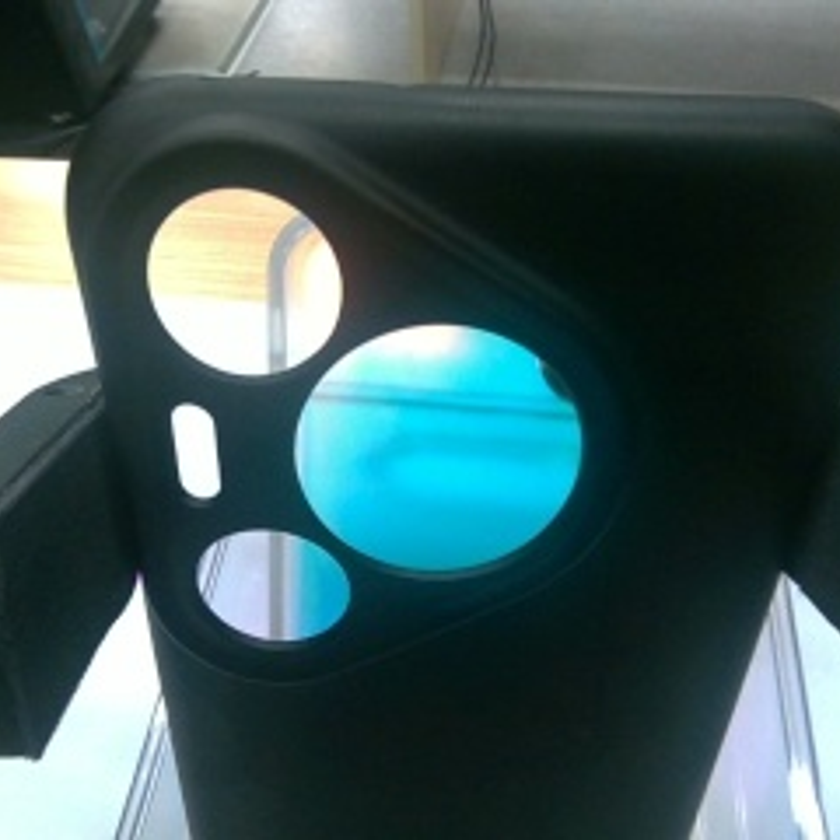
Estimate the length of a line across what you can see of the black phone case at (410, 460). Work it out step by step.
Real size: about 7.8 cm
Opposite edges: (120, 460), (820, 460)
Size in the image = 820 - 120 = 700 px
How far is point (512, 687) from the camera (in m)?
0.09
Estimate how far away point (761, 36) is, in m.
1.65
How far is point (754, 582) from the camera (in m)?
0.09
